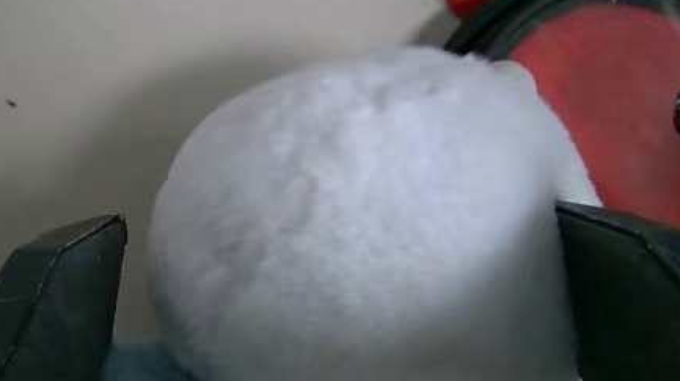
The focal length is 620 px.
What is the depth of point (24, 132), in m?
0.127
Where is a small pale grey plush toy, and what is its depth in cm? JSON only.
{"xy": [357, 273], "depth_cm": 7.7}
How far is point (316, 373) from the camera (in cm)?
7.8
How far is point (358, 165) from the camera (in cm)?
8.2
